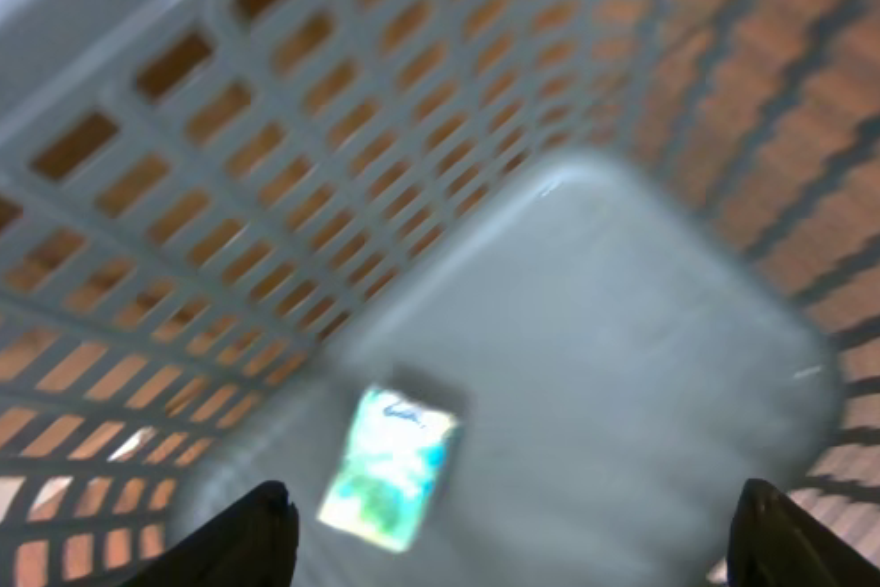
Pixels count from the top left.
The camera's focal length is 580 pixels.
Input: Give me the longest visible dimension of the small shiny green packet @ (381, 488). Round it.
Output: 8 cm end to end.
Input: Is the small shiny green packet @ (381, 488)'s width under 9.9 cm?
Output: yes
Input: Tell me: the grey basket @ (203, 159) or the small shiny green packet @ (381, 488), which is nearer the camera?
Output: The grey basket.
